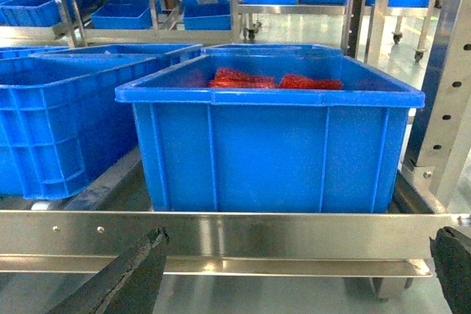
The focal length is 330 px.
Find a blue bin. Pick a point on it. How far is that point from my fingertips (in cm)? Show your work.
Where the fingertips would meet: pixel (297, 237), depth ≈ 10.1 cm
Blue bin: pixel (223, 149), depth ≈ 39.4 cm
Forward = object depth − fingertip depth = 39.4 − 10.1 = 29.3 cm
Right of the fingertips ≈ -6.2 cm
Down from the fingertips ≈ -3.9 cm
Total distance = √(forward² + right² + down²) = √(29.3² + (-6.2)² + (-3.9)²) = 30.2 cm
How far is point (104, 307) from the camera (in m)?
0.068
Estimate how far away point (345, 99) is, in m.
0.357
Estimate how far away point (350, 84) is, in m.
0.683
